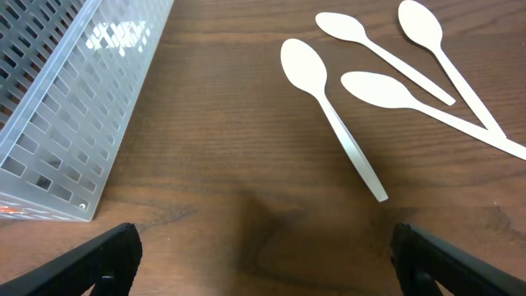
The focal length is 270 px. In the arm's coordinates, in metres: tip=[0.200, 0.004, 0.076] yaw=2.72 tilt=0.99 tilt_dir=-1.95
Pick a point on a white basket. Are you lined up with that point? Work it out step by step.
White basket: pixel (79, 43)
Spot straight below the gripper: (270, 274)
Error right in the image: about -0.122 m
Error up in the image: about 0.130 m
Image right, in the arm's axes = (cos(yaw), sin(yaw)) = (cos(2.72), sin(2.72)) = (-0.912, 0.409)
Image up, in the arm's axes = (-sin(yaw), cos(yaw)) = (-0.409, -0.912)
Move = error right * image right + error up * image up = -0.122 * (-0.912, 0.409) + 0.130 * (-0.409, -0.912) = (0.058, -0.168) m
Target = tip + move = (0.200, 0.004) + (0.058, -0.168) = (0.258, -0.164) m
Length of the move = sqrt(0.058^2 + (-0.168)^2) = 0.178 m
Lined up (within 0.02 m)? 0.178 >= 0.02, so no
